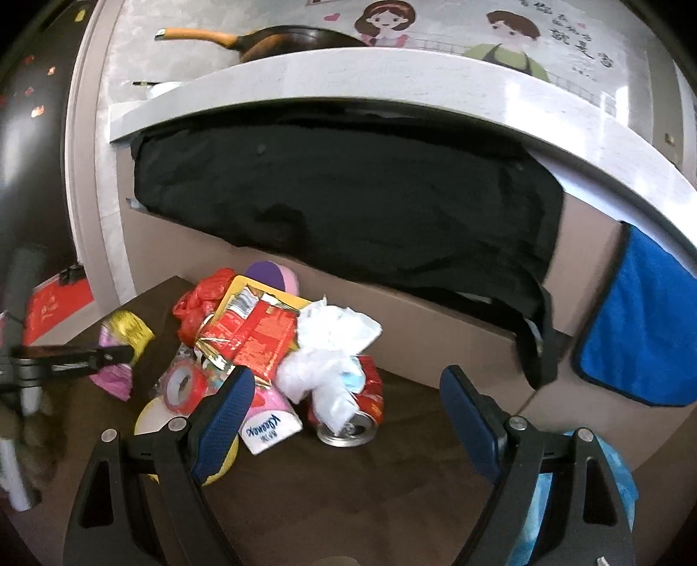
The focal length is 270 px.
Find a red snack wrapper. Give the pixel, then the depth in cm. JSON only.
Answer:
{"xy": [257, 335], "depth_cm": 22.3}

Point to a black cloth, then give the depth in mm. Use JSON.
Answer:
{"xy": [348, 196], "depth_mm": 237}

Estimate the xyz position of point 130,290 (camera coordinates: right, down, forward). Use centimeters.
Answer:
(-65.4, -1.5, 61.6)

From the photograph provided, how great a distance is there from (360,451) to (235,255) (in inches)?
11.70

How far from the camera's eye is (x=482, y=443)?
0.068 meters

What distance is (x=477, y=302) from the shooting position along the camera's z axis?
0.246m

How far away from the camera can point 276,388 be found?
8.40 inches

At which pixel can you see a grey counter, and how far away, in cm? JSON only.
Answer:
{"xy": [348, 78], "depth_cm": 17.2}

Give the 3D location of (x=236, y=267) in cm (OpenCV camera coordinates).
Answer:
(-16.0, -4.1, 36.6)

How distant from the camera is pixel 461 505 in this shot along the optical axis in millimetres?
175

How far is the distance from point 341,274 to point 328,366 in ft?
0.378

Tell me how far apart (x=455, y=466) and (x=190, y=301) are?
0.343 meters

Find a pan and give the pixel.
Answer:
[283, 39]

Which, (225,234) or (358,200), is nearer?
(358,200)

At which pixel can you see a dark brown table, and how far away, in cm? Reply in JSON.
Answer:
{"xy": [392, 469], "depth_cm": 20.8}

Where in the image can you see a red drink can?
(356, 421)

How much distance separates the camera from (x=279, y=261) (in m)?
0.326

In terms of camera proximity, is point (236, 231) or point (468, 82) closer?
point (468, 82)

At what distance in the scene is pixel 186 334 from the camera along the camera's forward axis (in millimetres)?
267

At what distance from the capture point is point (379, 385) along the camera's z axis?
260 mm

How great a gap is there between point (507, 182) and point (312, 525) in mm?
318

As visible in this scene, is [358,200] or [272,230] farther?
[272,230]

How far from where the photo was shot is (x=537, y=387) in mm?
210
